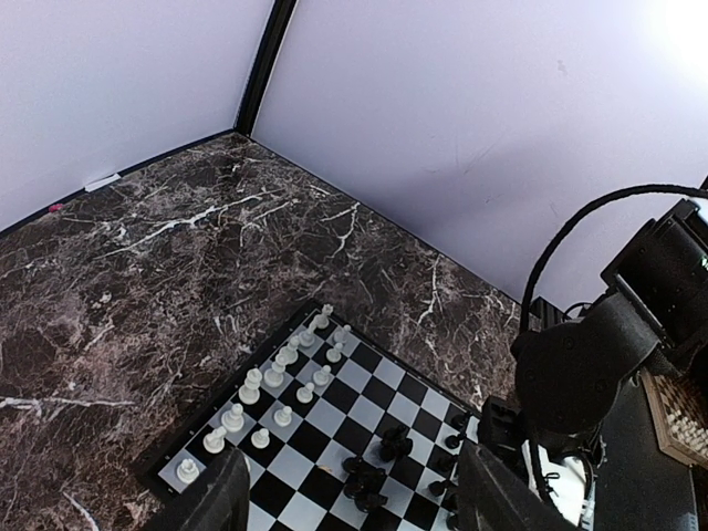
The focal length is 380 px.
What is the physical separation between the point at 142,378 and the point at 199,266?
0.165 m

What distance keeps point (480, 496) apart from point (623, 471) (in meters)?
0.620

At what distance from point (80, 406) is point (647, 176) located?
0.853 m

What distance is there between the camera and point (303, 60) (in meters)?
0.672

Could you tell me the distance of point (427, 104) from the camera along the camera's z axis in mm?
625

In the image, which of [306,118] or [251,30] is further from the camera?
[306,118]

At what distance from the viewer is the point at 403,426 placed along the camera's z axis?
13.43 inches

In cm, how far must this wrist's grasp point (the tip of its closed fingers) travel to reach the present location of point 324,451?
25.1

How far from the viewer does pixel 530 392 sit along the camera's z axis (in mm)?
172

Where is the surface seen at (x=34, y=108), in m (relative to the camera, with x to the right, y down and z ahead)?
(-0.370, -0.189, 0.320)

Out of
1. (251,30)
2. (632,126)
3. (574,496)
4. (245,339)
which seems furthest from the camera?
(251,30)

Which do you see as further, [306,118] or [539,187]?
[306,118]

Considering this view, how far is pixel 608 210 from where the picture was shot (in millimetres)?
568

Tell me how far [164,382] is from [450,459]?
0.292m

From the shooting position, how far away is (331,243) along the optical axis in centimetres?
56.8

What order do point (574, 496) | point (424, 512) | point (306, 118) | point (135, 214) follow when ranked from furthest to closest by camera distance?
point (306, 118) → point (135, 214) → point (424, 512) → point (574, 496)

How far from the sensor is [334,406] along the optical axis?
0.355 meters

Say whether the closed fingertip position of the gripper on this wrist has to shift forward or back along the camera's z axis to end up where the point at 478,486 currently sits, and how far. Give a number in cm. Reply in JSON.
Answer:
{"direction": "back", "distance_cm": 2.4}

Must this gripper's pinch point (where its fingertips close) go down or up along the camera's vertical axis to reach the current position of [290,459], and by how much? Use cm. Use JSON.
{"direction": "down", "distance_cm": 11.3}

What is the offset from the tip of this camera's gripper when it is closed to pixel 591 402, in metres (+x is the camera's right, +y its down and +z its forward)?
(0.116, 0.011, 0.055)

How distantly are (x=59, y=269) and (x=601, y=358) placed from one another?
487mm

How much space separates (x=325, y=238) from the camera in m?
0.572

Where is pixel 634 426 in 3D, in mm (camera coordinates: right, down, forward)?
(543, 298, 523)

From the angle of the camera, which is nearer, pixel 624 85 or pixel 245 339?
pixel 245 339

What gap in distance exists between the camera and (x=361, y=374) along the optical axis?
39.6 cm

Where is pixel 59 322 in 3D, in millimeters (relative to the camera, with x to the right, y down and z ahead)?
(-288, 56, 306)

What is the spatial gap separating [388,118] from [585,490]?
0.646m
